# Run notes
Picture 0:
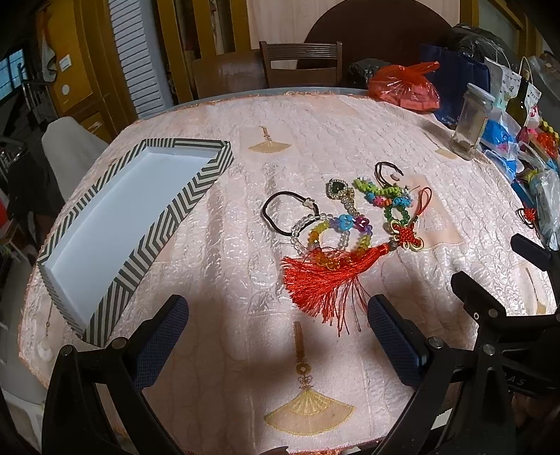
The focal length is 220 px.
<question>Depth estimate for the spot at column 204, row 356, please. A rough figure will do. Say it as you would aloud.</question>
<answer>six inches</answer>
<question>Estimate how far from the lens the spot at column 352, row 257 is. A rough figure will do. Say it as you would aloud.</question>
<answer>eight inches</answer>
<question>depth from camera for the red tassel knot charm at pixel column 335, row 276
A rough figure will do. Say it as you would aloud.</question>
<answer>eight inches</answer>
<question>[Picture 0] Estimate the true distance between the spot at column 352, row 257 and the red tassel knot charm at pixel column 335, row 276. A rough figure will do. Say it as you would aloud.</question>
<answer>one inch</answer>
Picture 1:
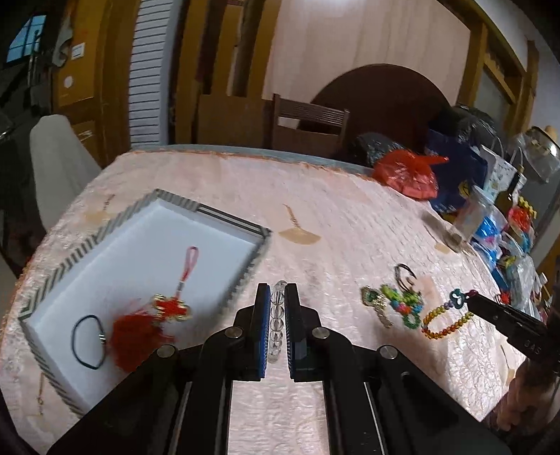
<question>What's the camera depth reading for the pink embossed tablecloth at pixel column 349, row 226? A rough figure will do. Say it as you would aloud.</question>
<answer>seventeen inches</answer>
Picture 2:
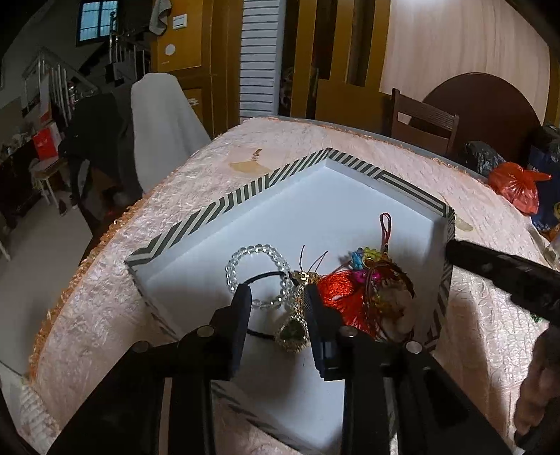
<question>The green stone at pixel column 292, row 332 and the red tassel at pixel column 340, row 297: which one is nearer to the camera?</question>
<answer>the green stone</answer>
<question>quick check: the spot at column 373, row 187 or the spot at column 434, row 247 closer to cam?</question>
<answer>the spot at column 434, row 247</answer>
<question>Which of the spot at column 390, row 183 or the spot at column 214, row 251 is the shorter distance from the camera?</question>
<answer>the spot at column 214, row 251</answer>
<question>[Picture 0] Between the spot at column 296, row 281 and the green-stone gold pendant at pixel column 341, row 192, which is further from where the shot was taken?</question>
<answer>the green-stone gold pendant at pixel column 341, row 192</answer>
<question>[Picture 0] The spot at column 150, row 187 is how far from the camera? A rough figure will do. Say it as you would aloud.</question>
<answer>twelve inches</answer>
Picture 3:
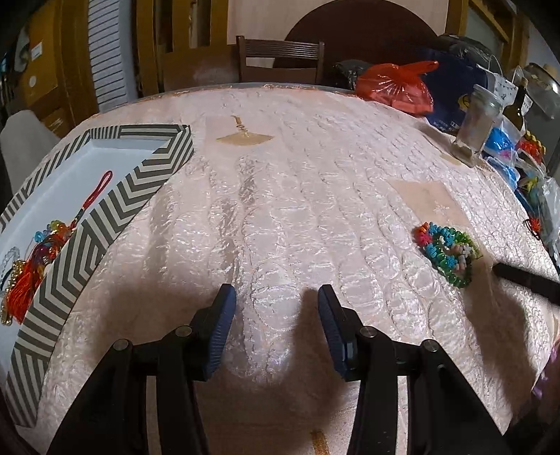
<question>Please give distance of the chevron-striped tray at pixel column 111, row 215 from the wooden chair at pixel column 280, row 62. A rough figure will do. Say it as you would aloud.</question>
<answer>forty-four inches</answer>
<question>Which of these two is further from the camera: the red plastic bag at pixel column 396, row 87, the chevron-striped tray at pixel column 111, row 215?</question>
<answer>the red plastic bag</answer>
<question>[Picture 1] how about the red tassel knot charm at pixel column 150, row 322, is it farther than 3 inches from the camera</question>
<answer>yep</answer>
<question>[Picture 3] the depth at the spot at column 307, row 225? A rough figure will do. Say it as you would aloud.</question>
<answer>six inches</answer>
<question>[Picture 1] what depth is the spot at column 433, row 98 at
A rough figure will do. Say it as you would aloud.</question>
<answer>thirty-eight inches</answer>
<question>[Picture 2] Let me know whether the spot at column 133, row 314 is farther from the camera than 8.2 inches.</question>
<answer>nope</answer>
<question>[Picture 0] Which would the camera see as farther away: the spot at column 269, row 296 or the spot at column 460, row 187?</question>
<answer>the spot at column 460, row 187</answer>
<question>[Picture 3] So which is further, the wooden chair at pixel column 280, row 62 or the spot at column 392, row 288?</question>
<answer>the wooden chair at pixel column 280, row 62</answer>
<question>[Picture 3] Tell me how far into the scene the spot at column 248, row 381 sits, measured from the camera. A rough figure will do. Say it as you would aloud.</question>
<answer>four inches</answer>
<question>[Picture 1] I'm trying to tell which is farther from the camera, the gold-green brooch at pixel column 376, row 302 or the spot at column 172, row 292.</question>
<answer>the gold-green brooch at pixel column 376, row 302</answer>
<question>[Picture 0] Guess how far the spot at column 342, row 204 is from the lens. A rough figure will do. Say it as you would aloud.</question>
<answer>eleven inches</answer>
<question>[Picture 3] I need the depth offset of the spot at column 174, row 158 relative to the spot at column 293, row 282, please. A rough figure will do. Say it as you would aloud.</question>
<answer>two inches</answer>
